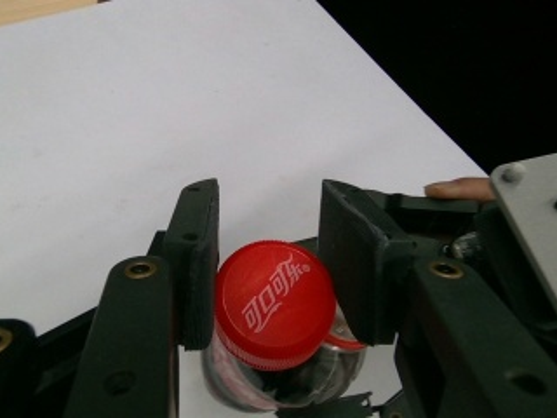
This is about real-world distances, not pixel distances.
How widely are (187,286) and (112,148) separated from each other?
0.914 feet

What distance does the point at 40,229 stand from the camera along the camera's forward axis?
0.269 meters

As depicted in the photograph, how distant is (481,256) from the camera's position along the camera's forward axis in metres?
0.169

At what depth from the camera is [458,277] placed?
7.5 centimetres

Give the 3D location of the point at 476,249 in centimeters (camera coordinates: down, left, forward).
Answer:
(1.8, -8.5, 17.1)

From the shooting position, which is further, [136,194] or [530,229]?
[136,194]

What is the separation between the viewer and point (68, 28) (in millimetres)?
353

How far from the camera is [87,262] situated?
27.3 centimetres

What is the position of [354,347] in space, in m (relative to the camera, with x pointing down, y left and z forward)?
(0.055, -0.030, 0.154)

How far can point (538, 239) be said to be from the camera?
12.7 cm

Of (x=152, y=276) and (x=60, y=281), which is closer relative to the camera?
(x=152, y=276)

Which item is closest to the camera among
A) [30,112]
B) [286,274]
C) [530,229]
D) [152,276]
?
[152,276]

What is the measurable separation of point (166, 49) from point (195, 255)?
37.2cm

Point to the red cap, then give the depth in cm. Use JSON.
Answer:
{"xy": [274, 302], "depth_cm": 9.2}

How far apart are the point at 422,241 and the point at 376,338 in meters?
0.107

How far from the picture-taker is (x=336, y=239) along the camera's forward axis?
0.099 meters

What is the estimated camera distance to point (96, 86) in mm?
339

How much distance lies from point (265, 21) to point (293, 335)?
46.1 centimetres
